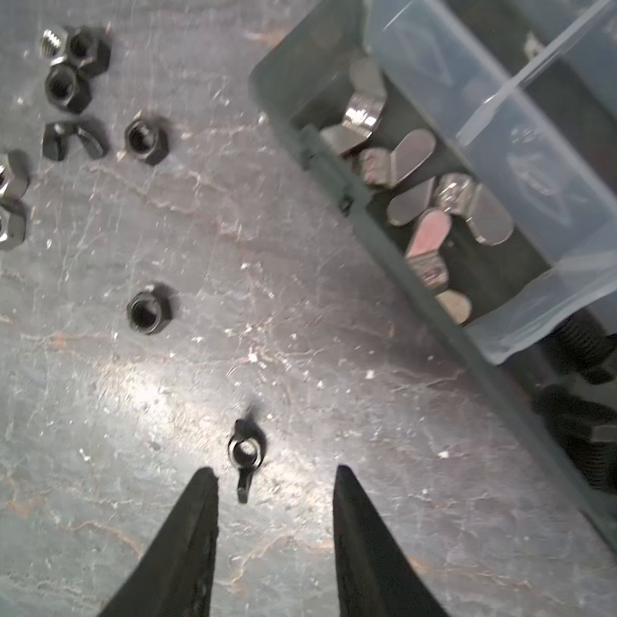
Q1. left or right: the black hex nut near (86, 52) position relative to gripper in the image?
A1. left

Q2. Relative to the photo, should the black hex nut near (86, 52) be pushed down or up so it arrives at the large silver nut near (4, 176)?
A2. down

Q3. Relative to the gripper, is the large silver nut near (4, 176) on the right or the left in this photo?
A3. left

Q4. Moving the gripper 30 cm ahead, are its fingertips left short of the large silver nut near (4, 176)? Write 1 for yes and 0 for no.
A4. 0

